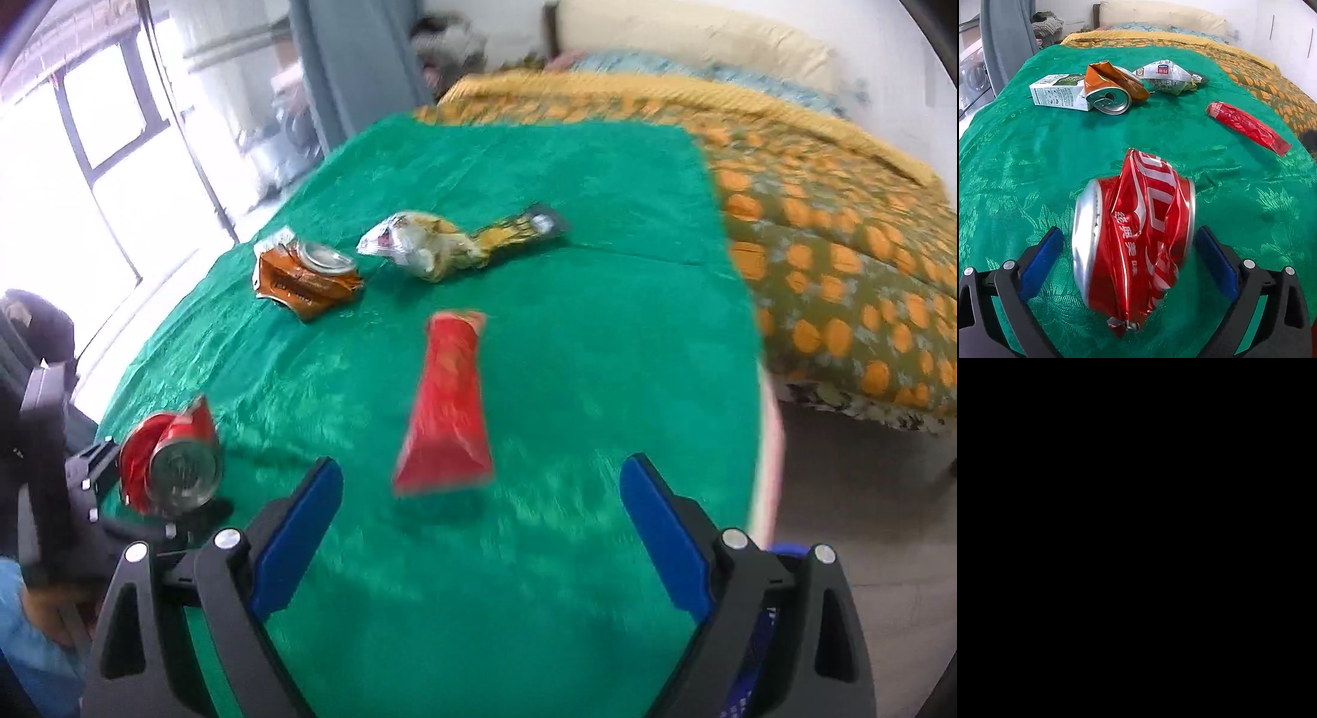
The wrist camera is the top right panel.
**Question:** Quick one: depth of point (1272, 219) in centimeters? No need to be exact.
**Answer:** About 12 cm.

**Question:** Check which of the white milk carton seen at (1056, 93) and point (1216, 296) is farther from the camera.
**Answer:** The white milk carton seen at (1056, 93).

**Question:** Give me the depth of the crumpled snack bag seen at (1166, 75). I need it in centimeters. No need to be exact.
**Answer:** About 21 cm.

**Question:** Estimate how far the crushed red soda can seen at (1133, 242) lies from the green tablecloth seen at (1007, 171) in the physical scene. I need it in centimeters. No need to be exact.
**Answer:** About 16 cm.

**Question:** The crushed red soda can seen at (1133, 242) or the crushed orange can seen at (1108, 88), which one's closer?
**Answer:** The crushed red soda can.

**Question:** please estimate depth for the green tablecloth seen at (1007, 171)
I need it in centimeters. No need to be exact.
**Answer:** About 14 cm.

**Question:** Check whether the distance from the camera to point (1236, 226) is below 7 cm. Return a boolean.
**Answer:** False

